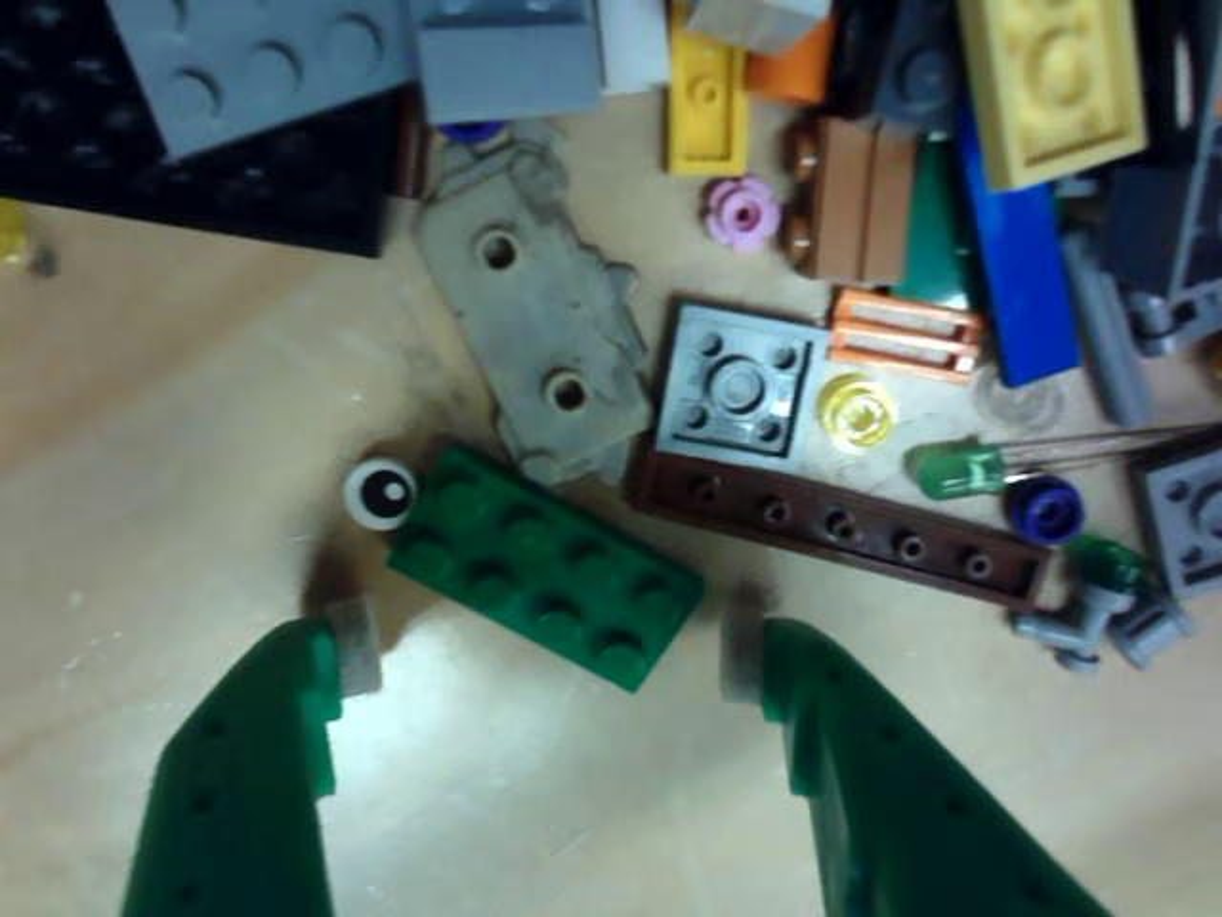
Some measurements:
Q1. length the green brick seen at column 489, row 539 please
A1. 36 millimeters.

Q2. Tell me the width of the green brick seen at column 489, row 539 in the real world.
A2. 17 millimeters.

